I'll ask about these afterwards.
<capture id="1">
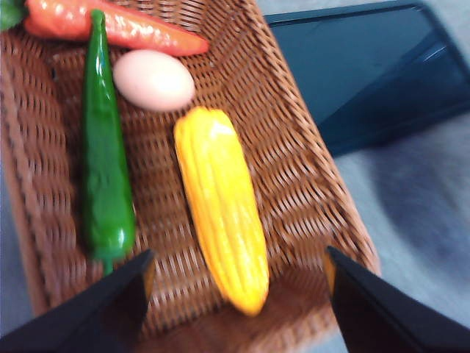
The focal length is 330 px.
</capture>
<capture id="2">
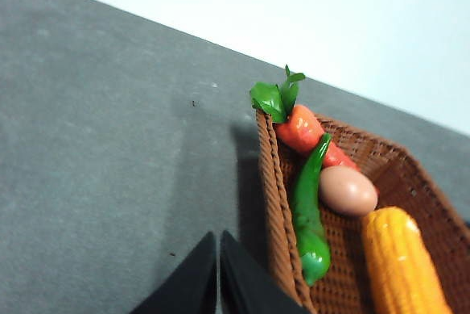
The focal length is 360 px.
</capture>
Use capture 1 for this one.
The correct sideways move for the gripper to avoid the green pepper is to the right.
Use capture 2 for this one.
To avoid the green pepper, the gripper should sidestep left.
